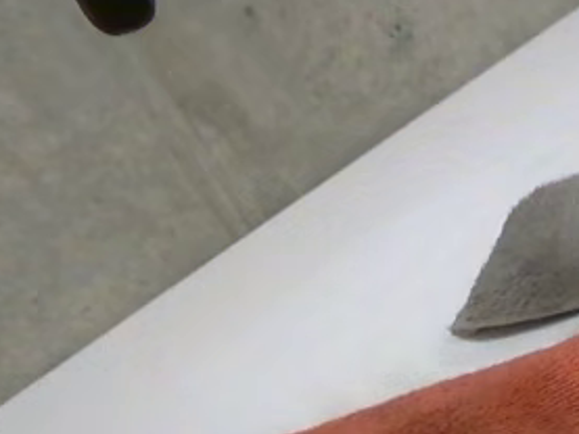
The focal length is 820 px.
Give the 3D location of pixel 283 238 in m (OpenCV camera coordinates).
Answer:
(-0.003, 0.017, 0.634)

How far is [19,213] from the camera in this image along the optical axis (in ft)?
2.084

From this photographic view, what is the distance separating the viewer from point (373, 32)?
2.313 ft

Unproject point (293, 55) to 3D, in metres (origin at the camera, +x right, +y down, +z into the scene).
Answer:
(0.005, -0.133, 0.684)

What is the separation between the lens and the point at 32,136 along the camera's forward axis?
630 millimetres

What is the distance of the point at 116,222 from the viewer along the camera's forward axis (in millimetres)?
660

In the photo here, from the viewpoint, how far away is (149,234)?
2.200 feet

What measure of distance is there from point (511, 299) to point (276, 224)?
33.6 cm

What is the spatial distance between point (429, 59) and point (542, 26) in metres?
0.132

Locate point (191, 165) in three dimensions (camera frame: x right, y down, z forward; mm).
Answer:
(-74, -40, 671)

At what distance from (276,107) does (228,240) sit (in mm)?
116

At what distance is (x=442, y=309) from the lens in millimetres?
405

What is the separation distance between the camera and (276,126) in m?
0.688

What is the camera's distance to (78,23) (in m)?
0.629

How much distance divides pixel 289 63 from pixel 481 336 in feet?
1.242

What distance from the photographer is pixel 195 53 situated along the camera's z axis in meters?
0.658
